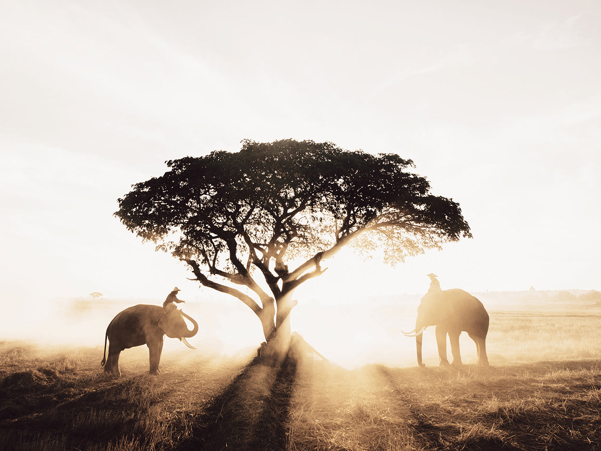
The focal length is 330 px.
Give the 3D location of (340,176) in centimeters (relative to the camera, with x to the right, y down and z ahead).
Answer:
(189, -236, 1585)

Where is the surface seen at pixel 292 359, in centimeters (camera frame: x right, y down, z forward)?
(-38, 624, 1533)

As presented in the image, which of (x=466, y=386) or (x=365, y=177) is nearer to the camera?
(x=466, y=386)

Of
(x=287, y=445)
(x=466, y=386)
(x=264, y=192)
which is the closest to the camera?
(x=287, y=445)

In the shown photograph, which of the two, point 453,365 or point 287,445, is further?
point 453,365

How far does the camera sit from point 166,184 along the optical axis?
639 inches

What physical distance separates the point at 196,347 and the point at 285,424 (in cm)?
1777

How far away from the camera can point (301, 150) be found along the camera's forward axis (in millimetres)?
15855

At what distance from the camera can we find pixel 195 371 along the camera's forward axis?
13.3 meters

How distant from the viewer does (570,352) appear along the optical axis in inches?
770

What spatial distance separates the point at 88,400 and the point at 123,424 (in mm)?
2720

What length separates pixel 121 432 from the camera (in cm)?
672

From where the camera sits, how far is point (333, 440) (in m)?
6.65

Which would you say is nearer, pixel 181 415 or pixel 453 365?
pixel 181 415

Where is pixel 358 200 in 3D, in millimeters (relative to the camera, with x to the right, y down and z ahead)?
(2861, -1249, 16336)

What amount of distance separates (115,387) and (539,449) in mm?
11083

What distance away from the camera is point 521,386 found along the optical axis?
33.6 feet

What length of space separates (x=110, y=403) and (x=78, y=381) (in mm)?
3480

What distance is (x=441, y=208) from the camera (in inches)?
638

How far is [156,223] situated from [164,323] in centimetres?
515

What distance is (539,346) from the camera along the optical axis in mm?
22362

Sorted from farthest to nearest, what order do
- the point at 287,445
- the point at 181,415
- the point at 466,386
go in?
the point at 466,386 > the point at 181,415 > the point at 287,445

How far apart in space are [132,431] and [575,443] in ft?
28.7
